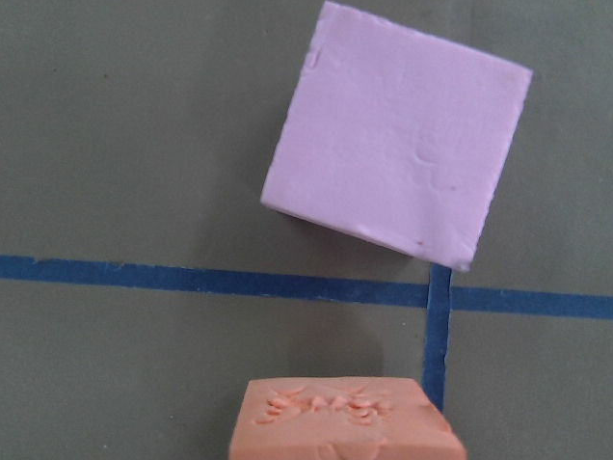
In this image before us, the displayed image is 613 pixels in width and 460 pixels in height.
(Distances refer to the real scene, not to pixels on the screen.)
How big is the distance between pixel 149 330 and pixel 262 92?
10.8 centimetres

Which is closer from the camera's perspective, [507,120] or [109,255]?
[507,120]

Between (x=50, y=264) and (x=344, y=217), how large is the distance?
13.0 cm

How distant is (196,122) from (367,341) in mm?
114

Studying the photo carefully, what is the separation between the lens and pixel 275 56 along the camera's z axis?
0.599ft

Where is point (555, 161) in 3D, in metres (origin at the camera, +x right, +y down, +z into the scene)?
(0.103, -0.028, 0.185)

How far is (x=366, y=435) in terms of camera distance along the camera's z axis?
0.115 m

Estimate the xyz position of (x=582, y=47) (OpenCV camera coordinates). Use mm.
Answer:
(114, -75, 184)

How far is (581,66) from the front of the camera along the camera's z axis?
0.185 m

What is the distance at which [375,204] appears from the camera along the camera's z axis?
12.5 centimetres

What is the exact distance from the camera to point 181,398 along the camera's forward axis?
0.605 ft

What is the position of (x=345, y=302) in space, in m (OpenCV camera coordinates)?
(0.016, 0.030, 0.185)

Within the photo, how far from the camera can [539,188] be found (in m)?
0.185

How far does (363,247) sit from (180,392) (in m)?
0.096

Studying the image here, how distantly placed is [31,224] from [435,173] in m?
0.160

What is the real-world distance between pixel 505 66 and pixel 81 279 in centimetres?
17.2

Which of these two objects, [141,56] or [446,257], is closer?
[446,257]

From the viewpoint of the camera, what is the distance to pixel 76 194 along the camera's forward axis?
0.599ft

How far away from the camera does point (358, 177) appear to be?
125 millimetres

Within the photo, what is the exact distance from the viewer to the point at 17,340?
0.601ft

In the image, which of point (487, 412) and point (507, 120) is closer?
point (507, 120)
